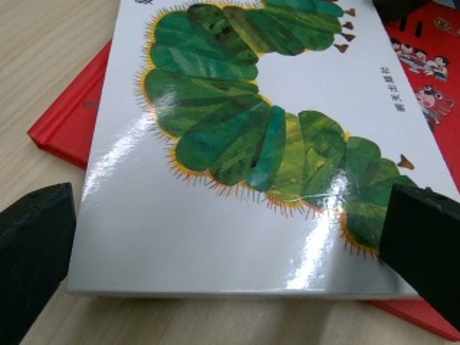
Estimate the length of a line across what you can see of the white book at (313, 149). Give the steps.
Physical size ≈ 12.4 cm
Edges: (93, 146), (441, 151)
Size in the image = √((441 - 93)² + (151 - 146)²) = 348 px
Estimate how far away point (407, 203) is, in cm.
7.5
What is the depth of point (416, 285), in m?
0.07
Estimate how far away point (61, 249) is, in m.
0.08
